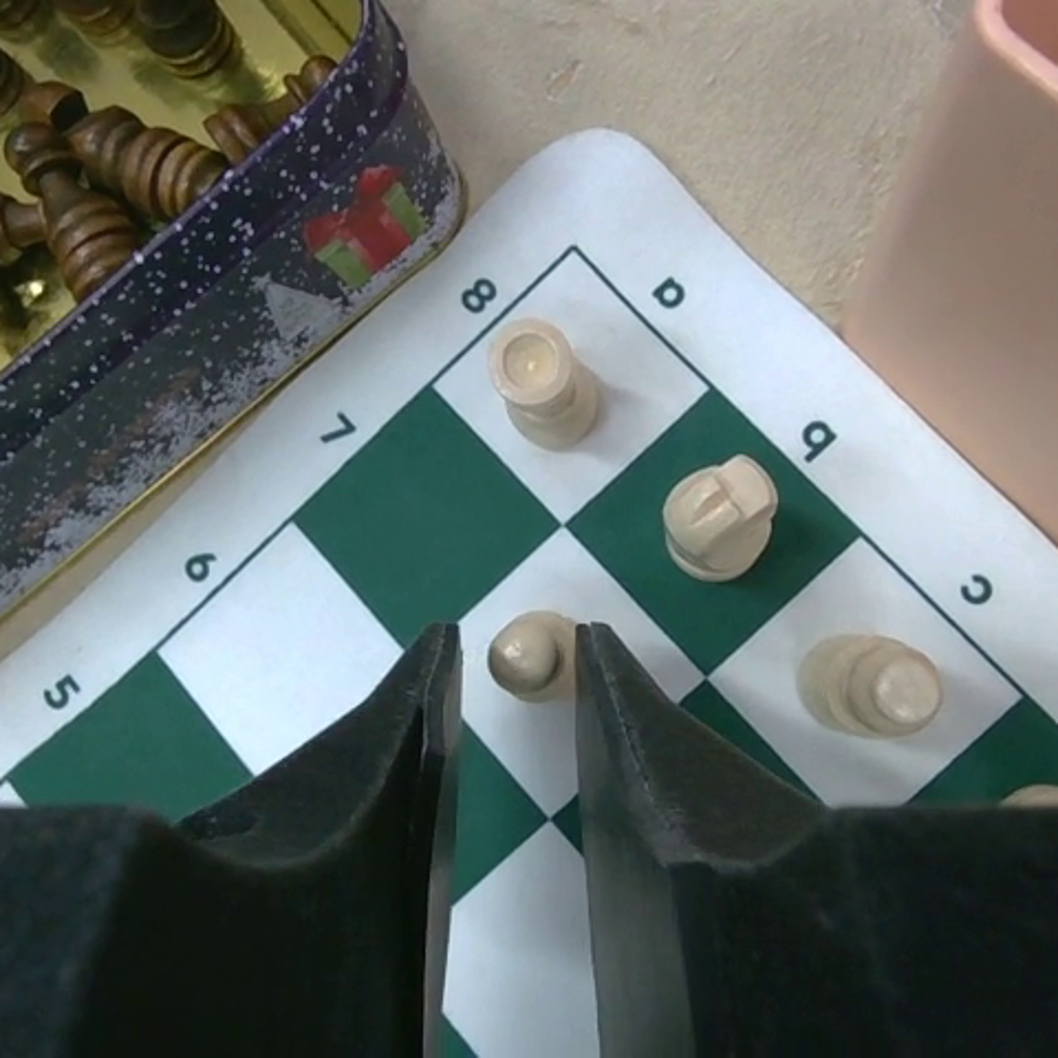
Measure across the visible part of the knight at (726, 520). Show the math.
True size ≈ 1.7 cm
Opposite edges: (666, 545), (777, 500)
Size in the image = sqrt((777 - 666)^2 + (545 - 500)^2) = 120 px
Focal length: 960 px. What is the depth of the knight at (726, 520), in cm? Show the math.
Depth = focal length * true size / size in the image = 960 * 1.7 / 120 = 13.6 cm
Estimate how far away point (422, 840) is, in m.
0.102
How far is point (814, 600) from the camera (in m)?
0.165
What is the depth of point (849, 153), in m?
0.175
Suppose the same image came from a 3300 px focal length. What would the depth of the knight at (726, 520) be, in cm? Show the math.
Depth = focal length * true size / size in the image = 3300 * 1.7 / 120 = 46.8 cm
